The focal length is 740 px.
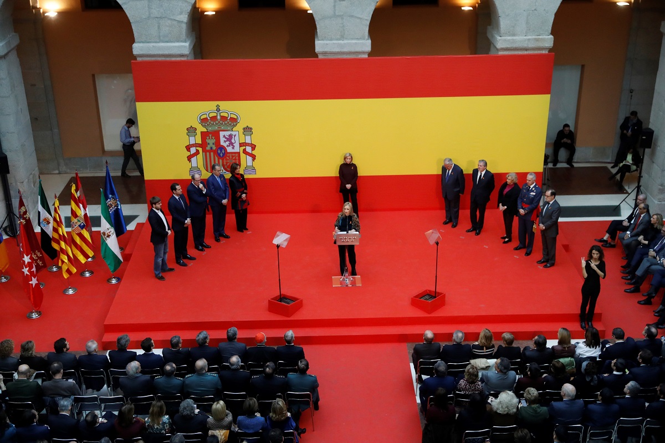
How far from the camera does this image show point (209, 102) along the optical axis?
1545cm

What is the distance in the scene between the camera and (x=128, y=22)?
60.9 feet

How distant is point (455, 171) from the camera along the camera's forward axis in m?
15.2

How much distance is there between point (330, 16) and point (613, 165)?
8788 mm

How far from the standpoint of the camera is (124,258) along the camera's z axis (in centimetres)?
1502

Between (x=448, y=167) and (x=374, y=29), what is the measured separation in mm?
5430

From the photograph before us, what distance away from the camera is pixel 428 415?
9.21 m

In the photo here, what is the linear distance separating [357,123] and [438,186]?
2269 millimetres

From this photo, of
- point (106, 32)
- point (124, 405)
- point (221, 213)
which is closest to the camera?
point (124, 405)

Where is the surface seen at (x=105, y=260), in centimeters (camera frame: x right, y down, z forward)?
(-433, 74, 1410)

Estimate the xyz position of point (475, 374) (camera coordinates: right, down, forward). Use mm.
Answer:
(1857, 1987, 9633)

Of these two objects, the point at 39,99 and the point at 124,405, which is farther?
the point at 39,99

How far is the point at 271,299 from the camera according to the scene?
12578 mm

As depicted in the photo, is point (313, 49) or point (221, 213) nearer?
point (221, 213)

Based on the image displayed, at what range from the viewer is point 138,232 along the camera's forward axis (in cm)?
1574

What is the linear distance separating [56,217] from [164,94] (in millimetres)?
3517

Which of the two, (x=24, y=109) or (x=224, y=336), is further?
(x=24, y=109)

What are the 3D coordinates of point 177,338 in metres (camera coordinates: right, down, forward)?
(-2.19, 1.65, 10.44)

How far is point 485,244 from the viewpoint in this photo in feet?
48.4

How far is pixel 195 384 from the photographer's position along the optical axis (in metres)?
9.86

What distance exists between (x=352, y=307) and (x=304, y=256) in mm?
2084

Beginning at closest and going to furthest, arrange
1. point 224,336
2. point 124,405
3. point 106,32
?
point 124,405 < point 224,336 < point 106,32

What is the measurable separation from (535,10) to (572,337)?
6.84 metres
